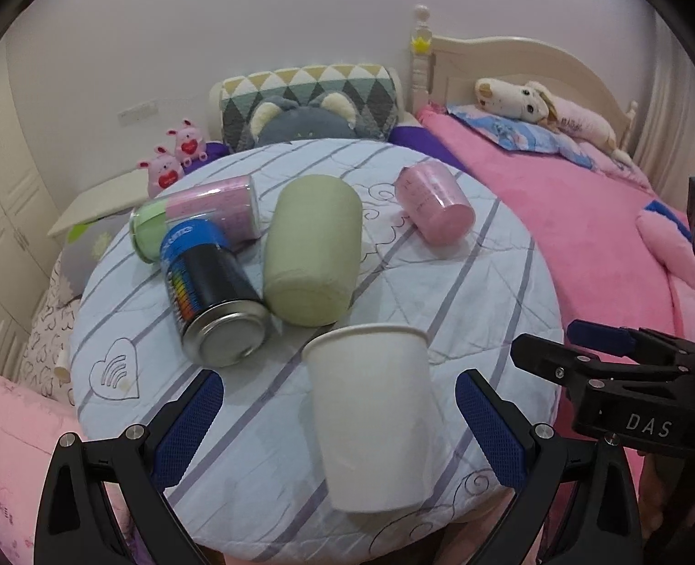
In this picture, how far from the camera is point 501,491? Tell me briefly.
Seen from the camera, point 501,491 lies at a depth of 12.2 cm.
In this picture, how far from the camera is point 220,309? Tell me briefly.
Seen from the camera, point 220,309 lies at a depth of 15.0 cm.
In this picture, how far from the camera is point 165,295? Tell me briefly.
Seen from the camera, point 165,295 lies at a depth of 22.5 cm.
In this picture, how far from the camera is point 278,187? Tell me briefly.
Seen from the camera, point 278,187 lies at a depth of 34.2 cm.
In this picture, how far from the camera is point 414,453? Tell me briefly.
Seen from the camera, point 414,453 lies at a depth of 10.6 cm.
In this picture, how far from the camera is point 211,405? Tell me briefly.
Seen from the camera, point 211,405 lies at a depth of 9.3 cm.
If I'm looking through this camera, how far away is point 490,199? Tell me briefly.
The camera sees point 490,199 at a depth of 32.3 cm.
